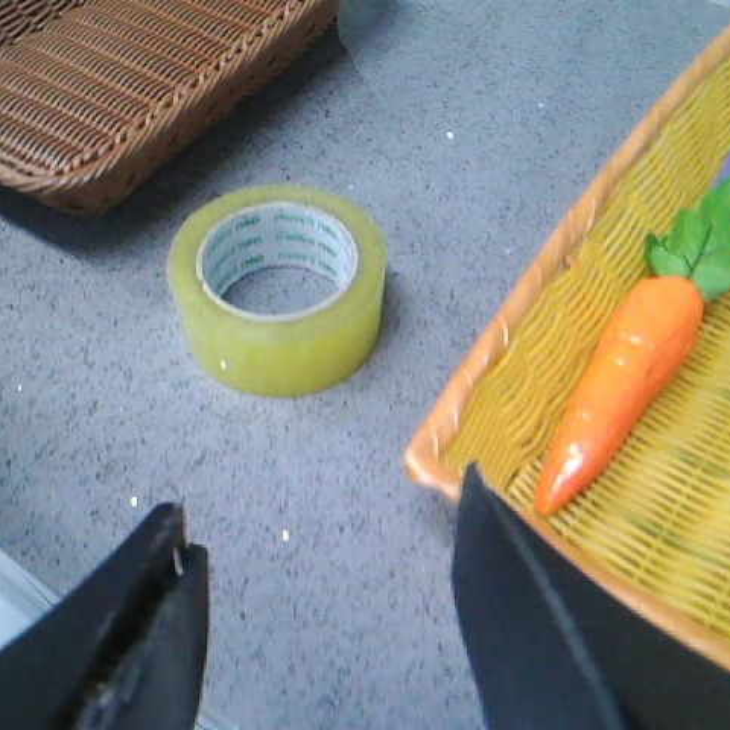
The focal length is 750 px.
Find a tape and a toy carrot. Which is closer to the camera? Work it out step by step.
Tape: at (265, 227), depth ~ 41.3 cm
Toy carrot: at (644, 345), depth ~ 34.8 cm
Comparison: 34.8 < 41.3
Closer: toy carrot
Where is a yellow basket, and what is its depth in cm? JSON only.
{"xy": [688, 531], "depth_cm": 33.0}
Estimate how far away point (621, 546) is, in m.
0.33
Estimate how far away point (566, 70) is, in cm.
54.7
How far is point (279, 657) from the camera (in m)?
0.31
